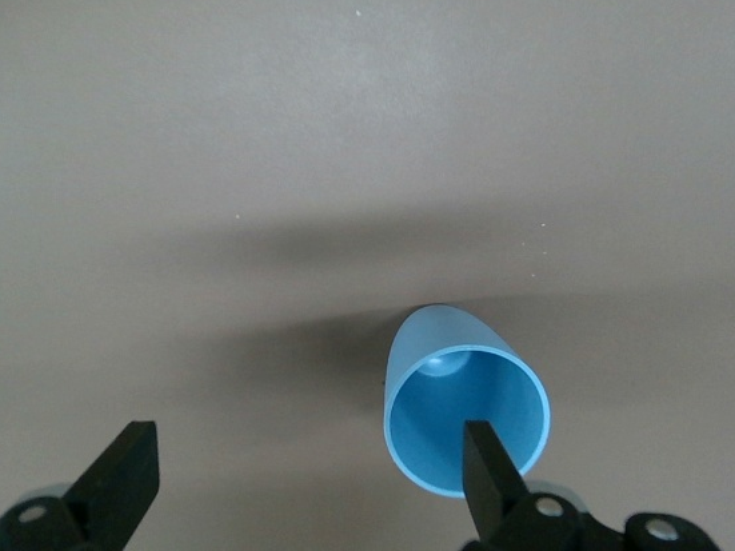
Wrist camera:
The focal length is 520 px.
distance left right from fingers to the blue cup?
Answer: Right by 85mm
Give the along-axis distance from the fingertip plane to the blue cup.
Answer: About 185mm
